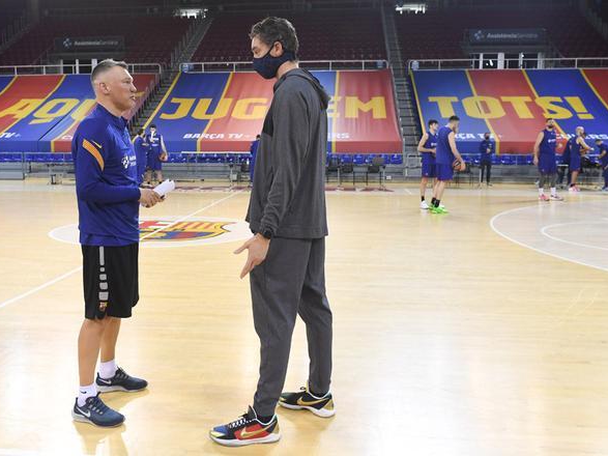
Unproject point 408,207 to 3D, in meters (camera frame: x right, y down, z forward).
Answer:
(1.95, -0.38, 11.55)

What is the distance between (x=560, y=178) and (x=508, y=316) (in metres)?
13.9

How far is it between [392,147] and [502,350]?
14.9 meters

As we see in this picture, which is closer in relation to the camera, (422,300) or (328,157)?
(422,300)

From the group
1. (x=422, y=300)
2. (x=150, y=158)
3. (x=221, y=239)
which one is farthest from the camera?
(x=150, y=158)

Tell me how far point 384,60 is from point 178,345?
20.5m

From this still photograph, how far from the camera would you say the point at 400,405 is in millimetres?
3003

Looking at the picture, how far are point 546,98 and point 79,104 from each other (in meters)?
15.9

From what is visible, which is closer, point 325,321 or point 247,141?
point 325,321

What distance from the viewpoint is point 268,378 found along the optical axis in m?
2.63

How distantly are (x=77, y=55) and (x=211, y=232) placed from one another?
2093 cm

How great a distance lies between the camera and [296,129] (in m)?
2.42

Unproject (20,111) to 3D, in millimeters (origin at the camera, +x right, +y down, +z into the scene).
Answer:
(-9935, -4079, 21565)

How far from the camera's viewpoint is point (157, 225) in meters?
9.12

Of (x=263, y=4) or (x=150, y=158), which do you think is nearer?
(x=150, y=158)

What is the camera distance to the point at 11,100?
73.4ft

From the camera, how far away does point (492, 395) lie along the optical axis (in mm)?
3124

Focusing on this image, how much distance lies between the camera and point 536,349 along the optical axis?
3801 mm

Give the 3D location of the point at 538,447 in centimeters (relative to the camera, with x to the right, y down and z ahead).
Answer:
(98, 92, 260)

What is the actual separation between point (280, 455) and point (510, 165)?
17.3m

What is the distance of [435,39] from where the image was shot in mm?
24731

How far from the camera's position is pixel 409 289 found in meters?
5.33

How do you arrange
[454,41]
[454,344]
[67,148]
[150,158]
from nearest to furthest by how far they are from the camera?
[454,344] → [150,158] → [67,148] → [454,41]
